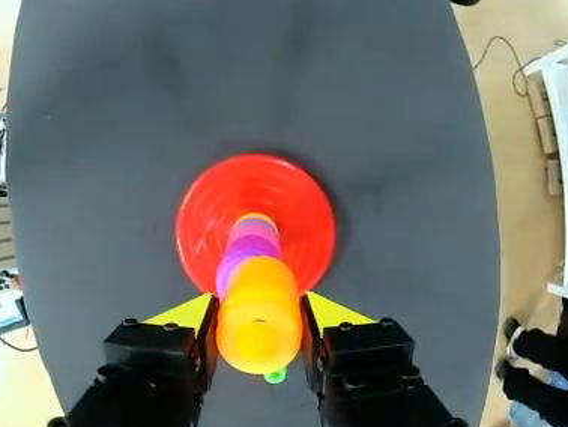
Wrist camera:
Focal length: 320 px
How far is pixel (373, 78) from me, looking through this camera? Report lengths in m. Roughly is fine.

about 0.34 meters

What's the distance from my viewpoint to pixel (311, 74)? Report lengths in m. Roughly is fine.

about 0.34 meters

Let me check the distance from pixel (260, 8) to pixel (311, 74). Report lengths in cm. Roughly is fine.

about 11 centimeters

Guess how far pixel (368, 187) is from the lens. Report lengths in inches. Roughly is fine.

about 14 inches

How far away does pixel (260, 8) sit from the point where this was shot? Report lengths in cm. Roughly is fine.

about 33 centimeters

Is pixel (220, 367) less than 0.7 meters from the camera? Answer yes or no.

yes

